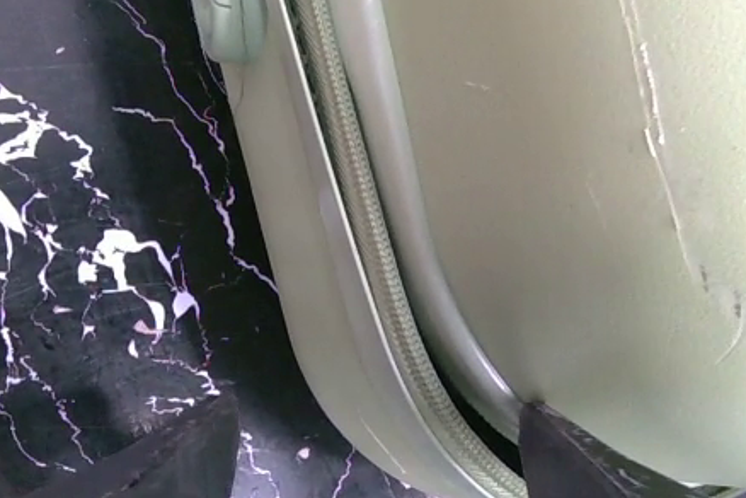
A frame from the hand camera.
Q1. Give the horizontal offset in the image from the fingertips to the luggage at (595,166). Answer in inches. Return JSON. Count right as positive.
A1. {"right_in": 1.5}

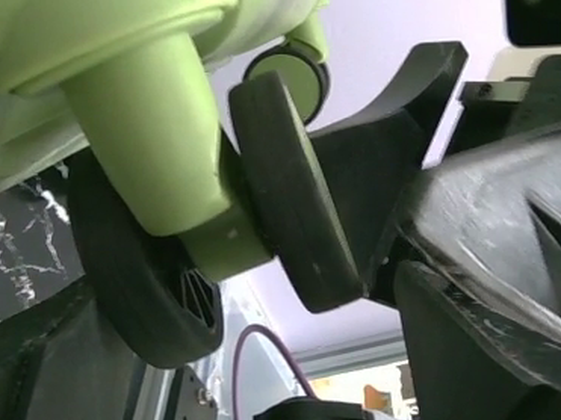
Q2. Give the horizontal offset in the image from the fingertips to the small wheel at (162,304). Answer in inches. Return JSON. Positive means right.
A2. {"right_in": -0.8}

